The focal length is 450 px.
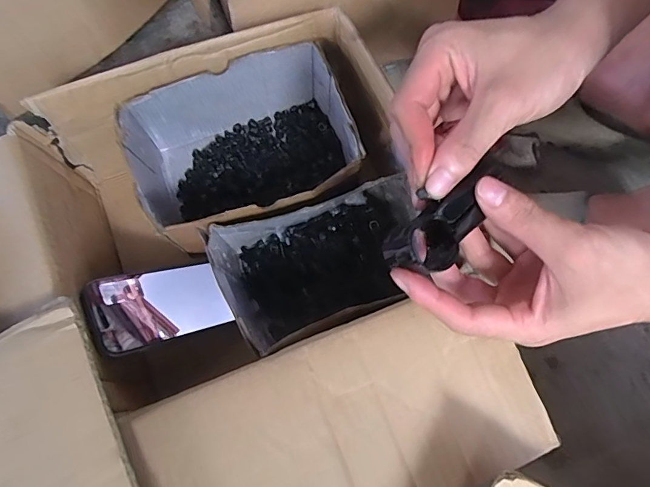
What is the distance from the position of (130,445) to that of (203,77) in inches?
12.84

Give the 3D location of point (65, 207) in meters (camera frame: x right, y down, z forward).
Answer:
(-0.243, -0.034, 0.421)

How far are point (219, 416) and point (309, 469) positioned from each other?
0.072 metres

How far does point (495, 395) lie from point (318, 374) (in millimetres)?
130

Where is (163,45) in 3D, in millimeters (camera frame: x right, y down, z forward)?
(-215, -263, 598)

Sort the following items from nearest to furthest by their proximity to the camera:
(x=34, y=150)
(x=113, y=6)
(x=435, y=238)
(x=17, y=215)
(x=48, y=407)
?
(x=435, y=238), (x=48, y=407), (x=17, y=215), (x=34, y=150), (x=113, y=6)

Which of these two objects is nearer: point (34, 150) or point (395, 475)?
point (395, 475)

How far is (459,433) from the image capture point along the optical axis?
32.2 cm

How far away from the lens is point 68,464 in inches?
11.45

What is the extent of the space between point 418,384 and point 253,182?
277mm

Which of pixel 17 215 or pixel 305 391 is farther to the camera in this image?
pixel 17 215

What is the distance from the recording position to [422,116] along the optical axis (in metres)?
0.252

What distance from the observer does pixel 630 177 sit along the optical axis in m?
0.528

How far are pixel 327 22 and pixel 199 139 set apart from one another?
7.63 inches

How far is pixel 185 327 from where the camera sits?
411 millimetres

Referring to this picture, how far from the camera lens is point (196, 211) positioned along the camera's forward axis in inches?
18.96

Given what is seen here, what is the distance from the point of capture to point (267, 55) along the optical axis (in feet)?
1.457

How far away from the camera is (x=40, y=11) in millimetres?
504

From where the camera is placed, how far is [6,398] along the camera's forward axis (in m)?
0.309

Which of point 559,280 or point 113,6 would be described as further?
point 113,6

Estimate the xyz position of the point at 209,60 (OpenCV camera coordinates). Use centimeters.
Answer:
(-11.3, -17.9, 44.0)

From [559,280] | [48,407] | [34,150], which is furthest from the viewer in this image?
[34,150]

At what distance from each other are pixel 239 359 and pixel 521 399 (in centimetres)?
25.6
